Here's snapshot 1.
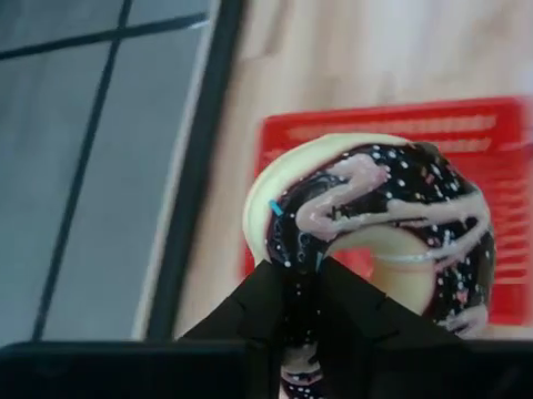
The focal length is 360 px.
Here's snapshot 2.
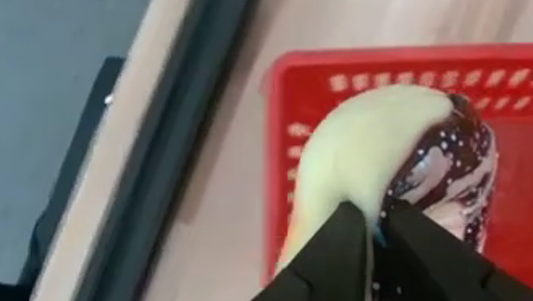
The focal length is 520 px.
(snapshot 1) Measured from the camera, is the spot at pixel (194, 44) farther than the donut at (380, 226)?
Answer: Yes.
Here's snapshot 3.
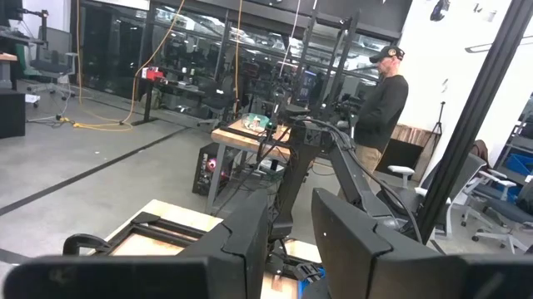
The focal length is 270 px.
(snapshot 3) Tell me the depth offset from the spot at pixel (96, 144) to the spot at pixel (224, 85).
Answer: Relative to the camera, the spot at pixel (224, 85) is deeper than the spot at pixel (96, 144) by 109.5cm.
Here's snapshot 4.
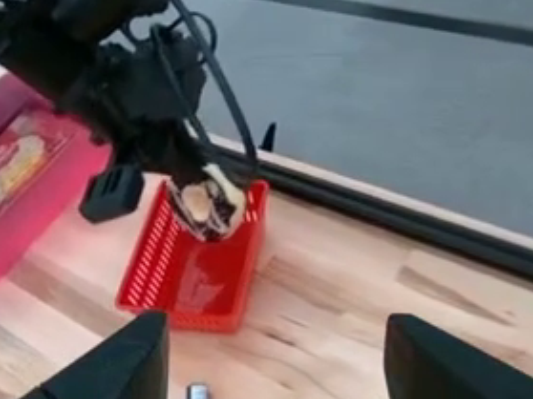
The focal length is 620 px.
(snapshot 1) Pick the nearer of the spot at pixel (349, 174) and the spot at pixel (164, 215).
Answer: Of the spot at pixel (349, 174) and the spot at pixel (164, 215), the camera is closer to the spot at pixel (349, 174).
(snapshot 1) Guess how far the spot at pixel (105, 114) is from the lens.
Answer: By my estimate, the spot at pixel (105, 114) is 178.9cm from the camera.
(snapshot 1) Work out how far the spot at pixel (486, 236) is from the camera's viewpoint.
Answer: The range from the camera to the spot at pixel (486, 236) is 10.6cm.
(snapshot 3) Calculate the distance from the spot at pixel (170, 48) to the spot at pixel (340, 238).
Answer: A straight line from the spot at pixel (170, 48) to the spot at pixel (340, 238) would be 542.1cm long.
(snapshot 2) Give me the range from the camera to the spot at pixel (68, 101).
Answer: The spot at pixel (68, 101) sits 118.8cm from the camera.
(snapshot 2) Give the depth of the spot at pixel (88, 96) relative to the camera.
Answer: The distance from the camera to the spot at pixel (88, 96) comes out to 117.8cm.
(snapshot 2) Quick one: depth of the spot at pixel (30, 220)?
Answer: The range from the camera to the spot at pixel (30, 220) is 118.8cm.
